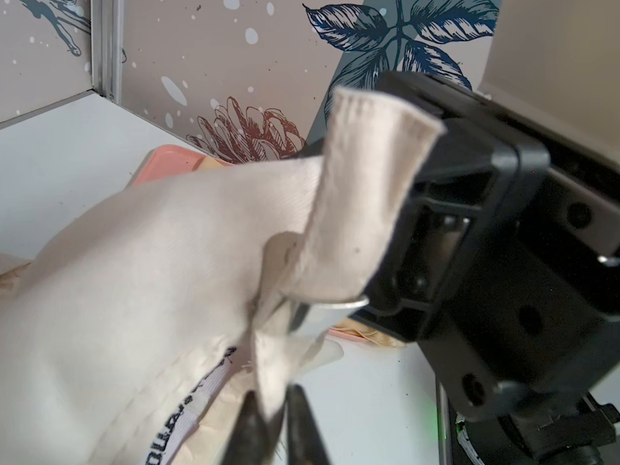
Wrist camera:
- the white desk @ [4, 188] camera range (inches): 15.1
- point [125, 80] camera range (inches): 25.1
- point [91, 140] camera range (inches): 19.7
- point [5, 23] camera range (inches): 17.1
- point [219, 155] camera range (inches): 26.9
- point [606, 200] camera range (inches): 3.2
